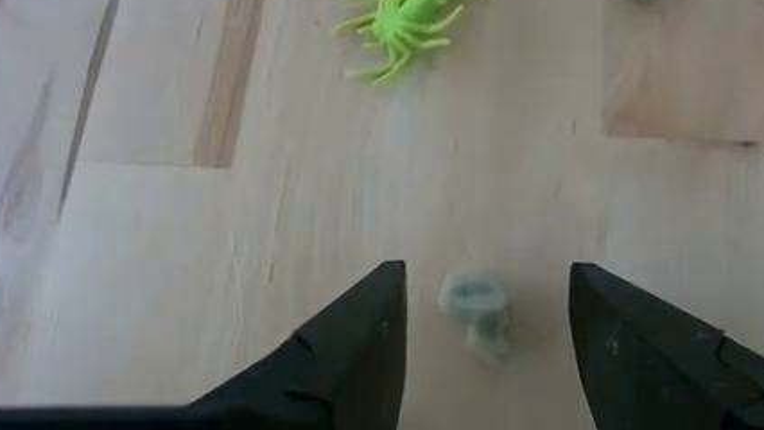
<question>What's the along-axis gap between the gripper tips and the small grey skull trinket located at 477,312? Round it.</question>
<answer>approx. 1cm</answer>
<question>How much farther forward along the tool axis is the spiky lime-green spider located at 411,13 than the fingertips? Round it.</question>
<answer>approx. 5cm</answer>
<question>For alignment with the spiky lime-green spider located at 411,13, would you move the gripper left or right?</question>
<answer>left</answer>
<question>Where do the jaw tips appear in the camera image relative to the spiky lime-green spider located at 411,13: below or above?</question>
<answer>below</answer>
